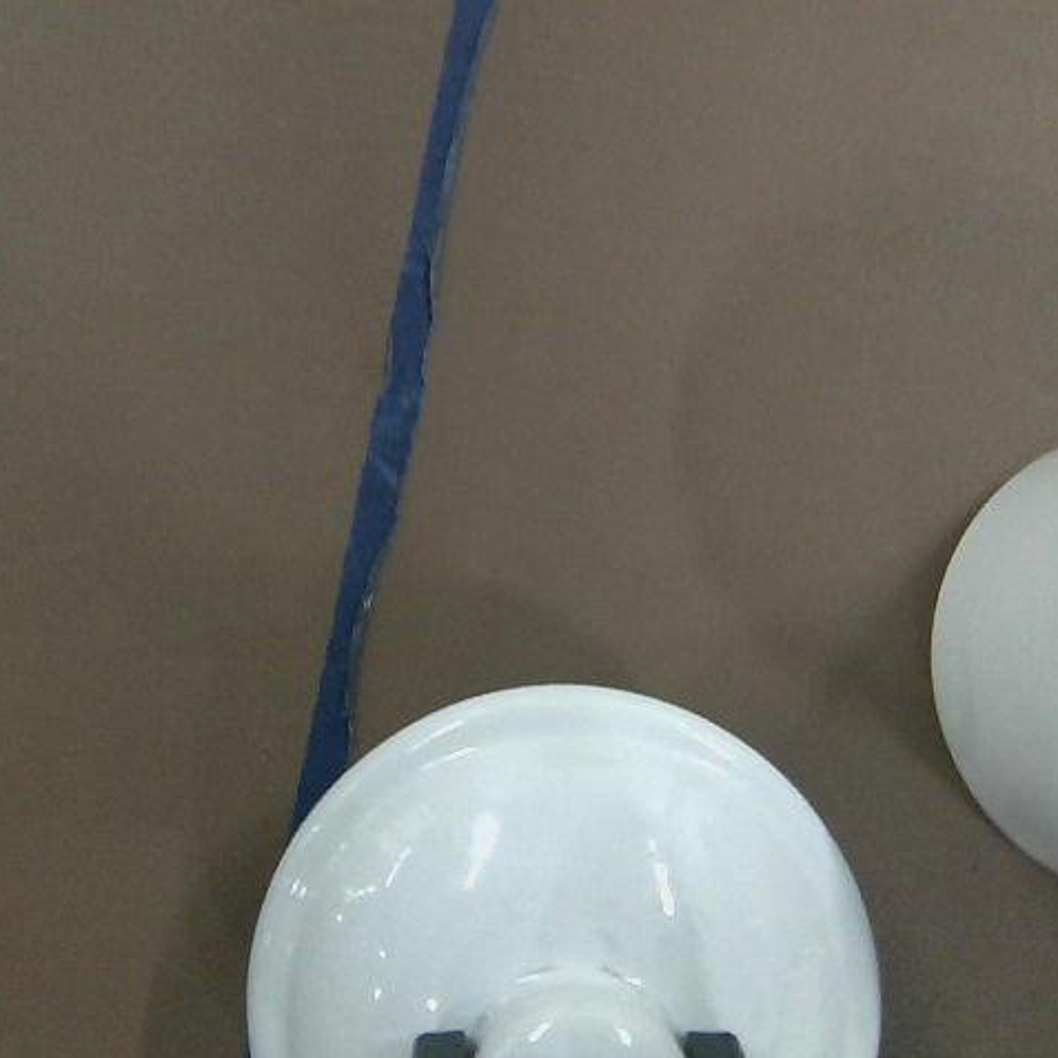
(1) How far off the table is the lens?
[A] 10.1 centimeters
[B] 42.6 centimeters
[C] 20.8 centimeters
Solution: C
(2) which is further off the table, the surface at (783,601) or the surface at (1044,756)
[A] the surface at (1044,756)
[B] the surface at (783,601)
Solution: A
